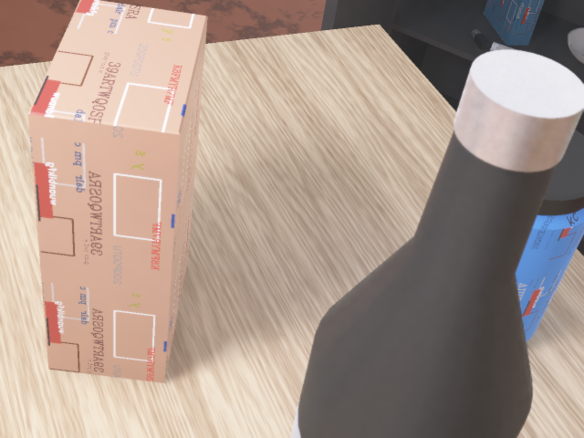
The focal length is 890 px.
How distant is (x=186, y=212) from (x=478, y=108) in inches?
11.84

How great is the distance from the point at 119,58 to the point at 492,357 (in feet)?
0.790

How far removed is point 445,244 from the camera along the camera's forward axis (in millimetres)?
248

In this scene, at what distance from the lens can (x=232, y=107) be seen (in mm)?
711

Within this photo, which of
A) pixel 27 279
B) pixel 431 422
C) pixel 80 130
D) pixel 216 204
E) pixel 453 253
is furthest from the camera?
pixel 216 204

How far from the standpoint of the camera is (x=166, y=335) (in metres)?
0.478

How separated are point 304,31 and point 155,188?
187.3cm

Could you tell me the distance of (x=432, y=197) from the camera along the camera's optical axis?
0.250 metres

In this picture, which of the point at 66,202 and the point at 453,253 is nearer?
the point at 453,253

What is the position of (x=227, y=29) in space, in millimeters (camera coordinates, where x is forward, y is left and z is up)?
(2180, 158, 464)

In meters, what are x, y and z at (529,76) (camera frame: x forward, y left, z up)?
(0.227, -0.061, 0.036)

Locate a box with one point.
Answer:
(117, 185)

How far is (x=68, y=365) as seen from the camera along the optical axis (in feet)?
1.639

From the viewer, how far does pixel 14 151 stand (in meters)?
0.637

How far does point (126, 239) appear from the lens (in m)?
0.431

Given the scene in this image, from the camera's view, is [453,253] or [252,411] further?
[252,411]

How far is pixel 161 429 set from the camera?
0.485 meters

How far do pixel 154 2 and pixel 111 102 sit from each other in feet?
6.287
